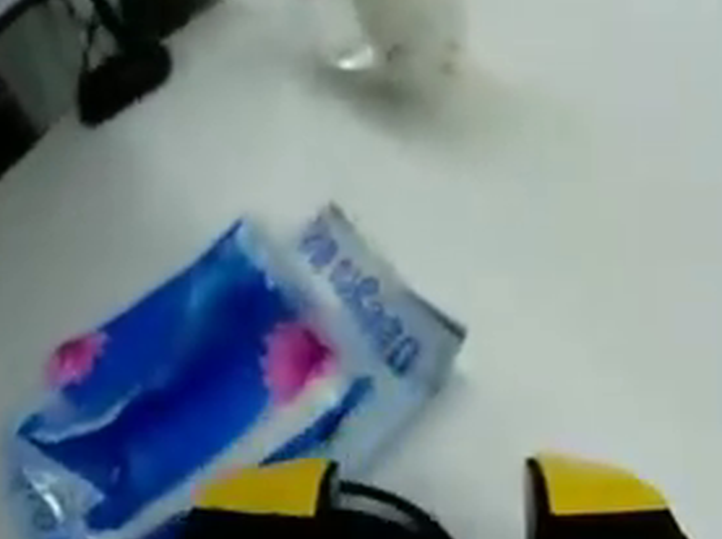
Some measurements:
What's the camera depth reading for point (x=337, y=256)? Report lengths in cm. -> Maybe 21.7 cm.
what is distance of point (x=298, y=490) to the camera
Report lengths in cm. -> That's 9.1 cm.
Can you estimate how far point (x=3, y=209) is from point (x=454, y=316)? Report lengths in cm. -> Around 40.9 cm.
